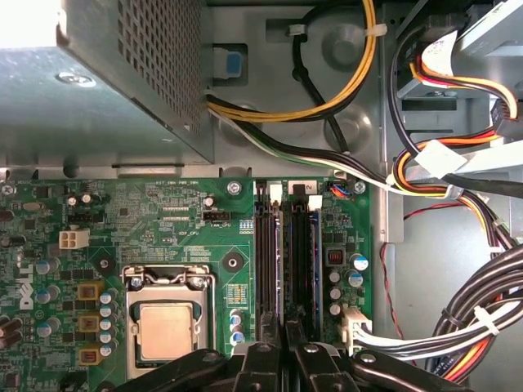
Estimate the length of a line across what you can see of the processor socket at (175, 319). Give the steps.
Real size ≈ 5.0 cm
Edge pixels: (126, 322), (215, 318)
Size in the image = √((215 − 126)² + (322 − 318)²) = 89 px
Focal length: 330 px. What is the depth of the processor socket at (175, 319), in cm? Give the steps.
Depth = focal length × real size / size in the image = 330 × 5.0 / 89 = 18.5 cm
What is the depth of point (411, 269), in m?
0.201
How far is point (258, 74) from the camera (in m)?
0.199
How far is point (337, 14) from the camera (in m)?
0.199
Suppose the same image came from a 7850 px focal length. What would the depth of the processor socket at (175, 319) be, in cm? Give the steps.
Depth = focal length × real size / size in the image = 7850 × 5.0 / 89 = 441.0 cm
